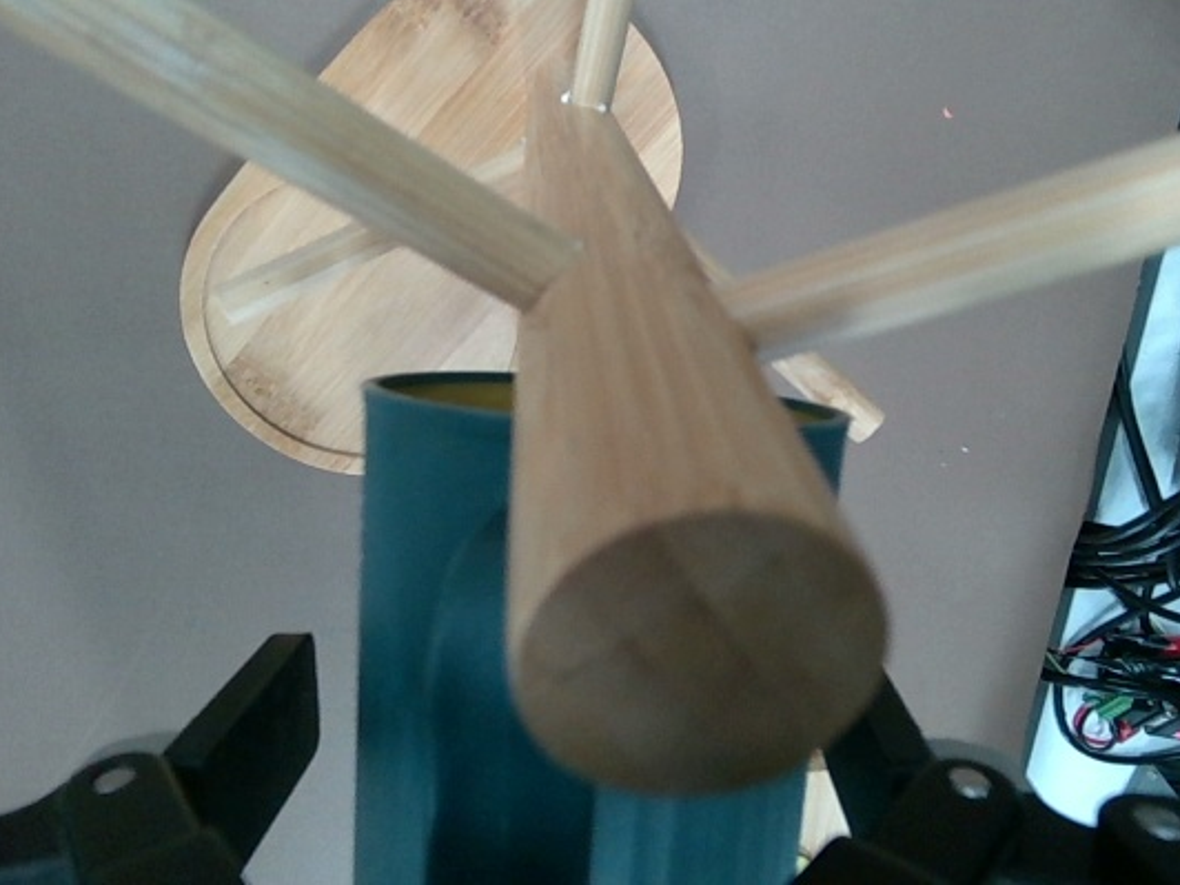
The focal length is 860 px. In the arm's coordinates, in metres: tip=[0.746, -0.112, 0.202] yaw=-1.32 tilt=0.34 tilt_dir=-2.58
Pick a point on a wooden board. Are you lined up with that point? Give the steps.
Wooden board: pixel (442, 65)
Where the gripper would land: (543, 316)
Gap right in the picture ≈ -0.030 m
Gap up in the picture ≈ 0.100 m
Picture right, in the arm's axes = (cos(yaw), sin(yaw)) = (cos(-1.32), sin(-1.32)) = (0.248, -0.969)
Picture up, in the arm's axes = (-sin(yaw), cos(yaw)) = (0.969, 0.248)
Move = gap right * picture right + gap up * picture up = -0.030 * (0.248, -0.969) + 0.100 * (0.969, 0.248) = (0.089, 0.054) m
Goal = tip + move = (0.746, -0.112) + (0.089, 0.054) = (0.835, -0.058) m
Distance to move = sqrt(0.089^2 + 0.054^2) = 0.104 m
Lined up (within 0.02 m)? 0.104 >= 0.02, so no
